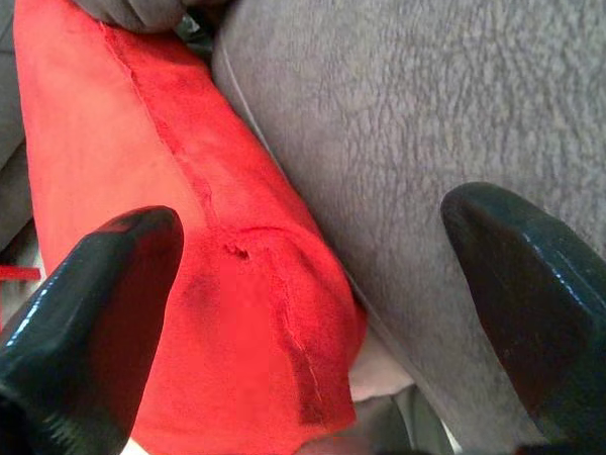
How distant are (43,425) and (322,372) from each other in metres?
0.07

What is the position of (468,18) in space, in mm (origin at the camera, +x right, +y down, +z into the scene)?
(45, -57, 111)

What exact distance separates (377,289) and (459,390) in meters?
0.04

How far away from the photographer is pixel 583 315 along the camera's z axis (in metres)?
0.06

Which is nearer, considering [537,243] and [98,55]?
[537,243]

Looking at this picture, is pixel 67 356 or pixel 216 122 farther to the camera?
pixel 216 122

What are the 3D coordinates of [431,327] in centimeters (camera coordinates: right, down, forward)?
(3.8, 2.9, 12.3)

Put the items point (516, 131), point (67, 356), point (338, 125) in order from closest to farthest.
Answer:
1. point (67, 356)
2. point (516, 131)
3. point (338, 125)

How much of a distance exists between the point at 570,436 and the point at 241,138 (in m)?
0.16

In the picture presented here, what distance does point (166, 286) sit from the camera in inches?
3.87

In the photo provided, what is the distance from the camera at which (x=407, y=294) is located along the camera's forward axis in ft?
0.42

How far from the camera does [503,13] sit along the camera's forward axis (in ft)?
0.34

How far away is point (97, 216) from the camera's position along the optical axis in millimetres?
173

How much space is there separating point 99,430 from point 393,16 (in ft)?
0.44

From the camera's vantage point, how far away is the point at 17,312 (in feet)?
0.20

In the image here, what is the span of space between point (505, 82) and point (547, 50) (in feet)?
0.04

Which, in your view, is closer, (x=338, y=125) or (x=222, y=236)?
(x=222, y=236)

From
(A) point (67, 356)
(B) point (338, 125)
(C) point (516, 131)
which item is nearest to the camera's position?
(A) point (67, 356)

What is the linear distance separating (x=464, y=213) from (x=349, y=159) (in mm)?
58

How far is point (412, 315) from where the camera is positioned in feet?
0.42

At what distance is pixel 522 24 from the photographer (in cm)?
10.1

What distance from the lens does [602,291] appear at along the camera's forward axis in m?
0.06

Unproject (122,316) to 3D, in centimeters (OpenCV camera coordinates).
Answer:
(-3.1, 1.5, 7.1)
